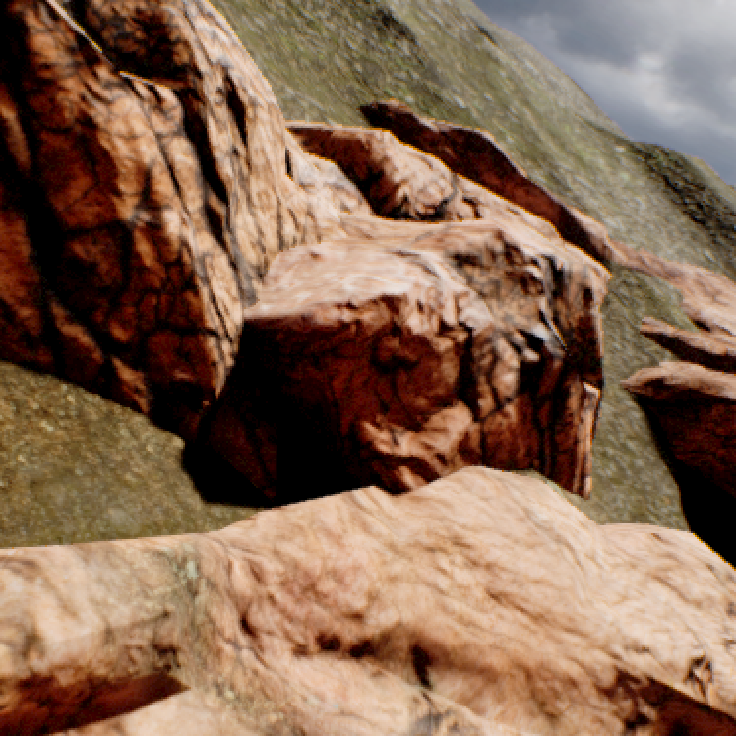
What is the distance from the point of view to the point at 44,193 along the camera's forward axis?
14.4 metres

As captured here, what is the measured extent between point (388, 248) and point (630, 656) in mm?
14424

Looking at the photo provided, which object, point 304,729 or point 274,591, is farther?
point 274,591

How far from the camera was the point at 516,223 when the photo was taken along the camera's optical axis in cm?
2694

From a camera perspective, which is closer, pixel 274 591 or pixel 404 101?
pixel 274 591

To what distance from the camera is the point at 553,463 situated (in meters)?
22.4

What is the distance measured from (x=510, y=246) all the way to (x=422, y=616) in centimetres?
1353

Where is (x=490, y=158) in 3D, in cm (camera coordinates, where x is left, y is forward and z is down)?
(-680, 4033, -1182)

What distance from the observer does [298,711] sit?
11280 mm

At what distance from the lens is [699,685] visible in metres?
15.7

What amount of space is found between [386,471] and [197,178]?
30.8 feet

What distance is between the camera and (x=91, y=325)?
14.7m

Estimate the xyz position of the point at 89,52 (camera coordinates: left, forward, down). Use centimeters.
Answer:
(665, 1538, -735)

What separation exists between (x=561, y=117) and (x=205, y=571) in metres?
64.6

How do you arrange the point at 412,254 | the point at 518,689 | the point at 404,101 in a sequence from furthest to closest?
the point at 404,101
the point at 412,254
the point at 518,689

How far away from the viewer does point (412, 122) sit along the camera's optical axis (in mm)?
40219

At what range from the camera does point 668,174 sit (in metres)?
68.5

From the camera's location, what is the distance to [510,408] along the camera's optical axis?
20109 millimetres

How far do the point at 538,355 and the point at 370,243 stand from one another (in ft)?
24.2

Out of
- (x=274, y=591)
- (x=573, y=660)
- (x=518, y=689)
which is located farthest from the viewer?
(x=573, y=660)

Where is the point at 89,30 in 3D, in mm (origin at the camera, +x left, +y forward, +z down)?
(7325, 17001, -8638)

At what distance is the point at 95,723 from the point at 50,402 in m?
7.43

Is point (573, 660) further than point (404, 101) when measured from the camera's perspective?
No
